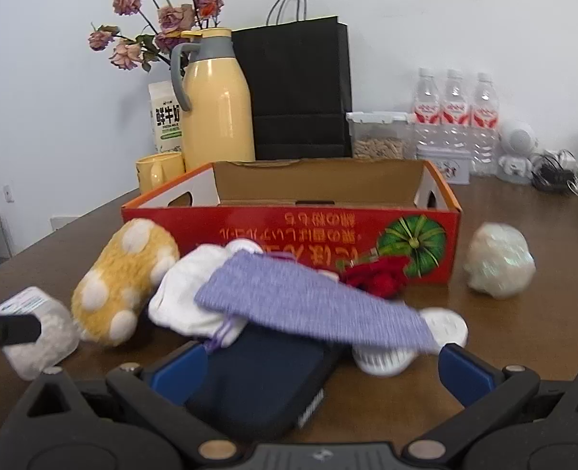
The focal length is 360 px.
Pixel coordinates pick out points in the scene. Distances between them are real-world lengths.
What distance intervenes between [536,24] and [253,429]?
0.881 metres

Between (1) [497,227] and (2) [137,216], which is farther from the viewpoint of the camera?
(2) [137,216]

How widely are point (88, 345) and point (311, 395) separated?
0.195m

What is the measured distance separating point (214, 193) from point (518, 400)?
52.8cm

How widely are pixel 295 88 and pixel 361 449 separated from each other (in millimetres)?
715

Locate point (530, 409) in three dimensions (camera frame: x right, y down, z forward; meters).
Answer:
(0.061, 0.044, 0.067)

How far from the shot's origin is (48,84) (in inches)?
40.66

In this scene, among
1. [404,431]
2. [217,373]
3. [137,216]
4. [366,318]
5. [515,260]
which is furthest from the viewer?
[137,216]

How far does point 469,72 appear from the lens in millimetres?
644

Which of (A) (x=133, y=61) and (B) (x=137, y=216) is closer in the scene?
(B) (x=137, y=216)

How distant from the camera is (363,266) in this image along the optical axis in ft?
0.853

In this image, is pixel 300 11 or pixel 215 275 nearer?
pixel 215 275

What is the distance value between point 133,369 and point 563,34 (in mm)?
922

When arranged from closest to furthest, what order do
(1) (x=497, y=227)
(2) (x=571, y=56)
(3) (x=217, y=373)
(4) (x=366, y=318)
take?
(3) (x=217, y=373) < (4) (x=366, y=318) < (1) (x=497, y=227) < (2) (x=571, y=56)

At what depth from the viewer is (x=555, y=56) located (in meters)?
0.551

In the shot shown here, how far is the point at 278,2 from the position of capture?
715mm

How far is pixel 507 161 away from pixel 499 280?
536 mm

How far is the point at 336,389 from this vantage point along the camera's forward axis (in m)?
0.198

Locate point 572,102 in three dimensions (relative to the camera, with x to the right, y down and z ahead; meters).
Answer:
(0.624, -0.319, 0.573)

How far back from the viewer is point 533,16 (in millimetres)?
536

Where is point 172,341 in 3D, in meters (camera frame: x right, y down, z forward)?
(-0.091, 0.080, 0.257)

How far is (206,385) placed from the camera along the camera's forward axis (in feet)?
0.582

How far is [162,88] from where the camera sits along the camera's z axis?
72.1 centimetres
